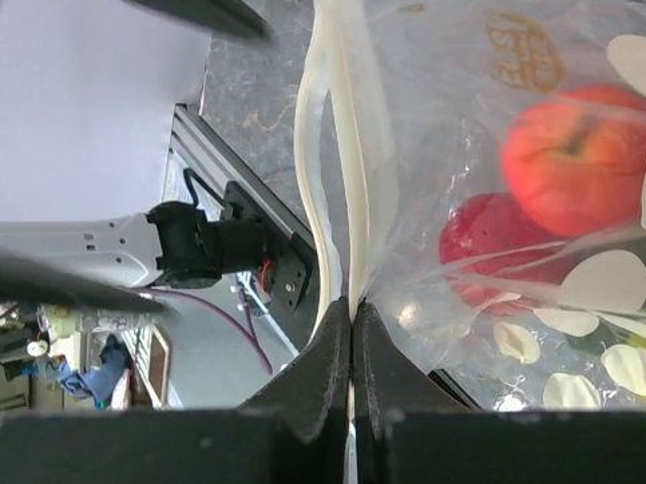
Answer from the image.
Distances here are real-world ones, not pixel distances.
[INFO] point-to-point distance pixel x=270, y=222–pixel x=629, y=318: 43.9cm
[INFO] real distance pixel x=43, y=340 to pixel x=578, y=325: 138.7cm
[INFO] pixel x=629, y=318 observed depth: 23.5cm
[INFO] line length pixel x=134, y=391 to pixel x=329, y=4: 161.7cm
